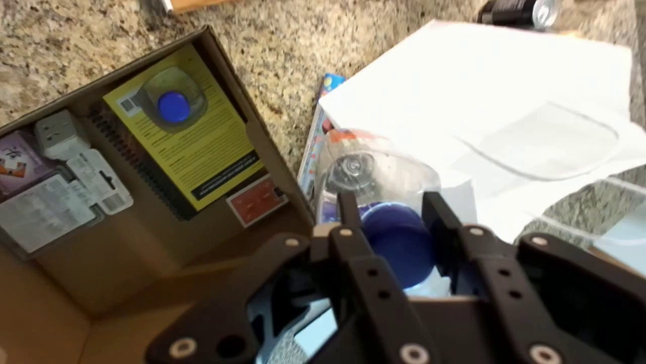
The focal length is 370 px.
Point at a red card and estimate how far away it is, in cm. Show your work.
Position in the image: (258, 199)
Endpoints: (248, 186), (266, 216)
Apparent size = sqrt((266 - 248)**2 + (216 - 186)**2) = 35 px
True size ~ 6.4 cm
Depth = focal length * true size / apparent size = 370 * 6.4 / 35 = 67.7 cm
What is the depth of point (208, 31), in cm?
33.7
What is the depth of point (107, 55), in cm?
51.8
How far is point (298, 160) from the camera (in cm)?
67.2
